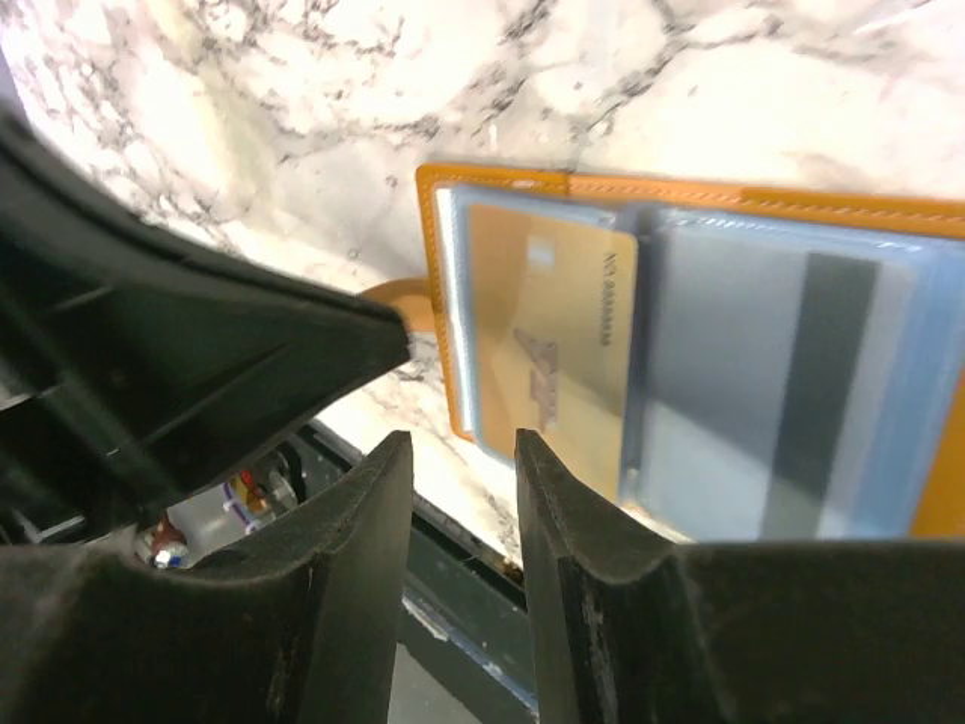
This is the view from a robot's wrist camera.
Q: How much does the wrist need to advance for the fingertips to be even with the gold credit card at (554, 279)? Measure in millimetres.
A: 39 mm
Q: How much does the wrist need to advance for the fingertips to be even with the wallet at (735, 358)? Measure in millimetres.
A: 7 mm
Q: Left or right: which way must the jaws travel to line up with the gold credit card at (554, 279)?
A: Right
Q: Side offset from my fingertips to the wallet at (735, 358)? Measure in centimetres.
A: Right by 6.3 cm
